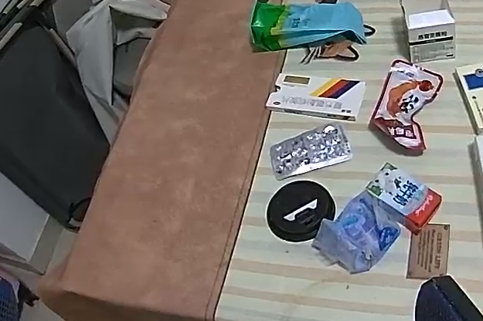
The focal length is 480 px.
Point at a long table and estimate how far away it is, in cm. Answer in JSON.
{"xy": [382, 314], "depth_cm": 51.5}
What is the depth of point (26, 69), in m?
1.372
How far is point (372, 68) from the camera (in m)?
0.748
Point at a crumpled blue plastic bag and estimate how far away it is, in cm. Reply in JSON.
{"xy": [359, 233], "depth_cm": 55.8}
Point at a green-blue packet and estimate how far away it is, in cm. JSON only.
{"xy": [301, 25], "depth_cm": 80.3}
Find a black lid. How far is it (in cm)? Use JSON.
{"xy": [301, 211], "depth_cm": 62.8}
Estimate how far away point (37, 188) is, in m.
1.540
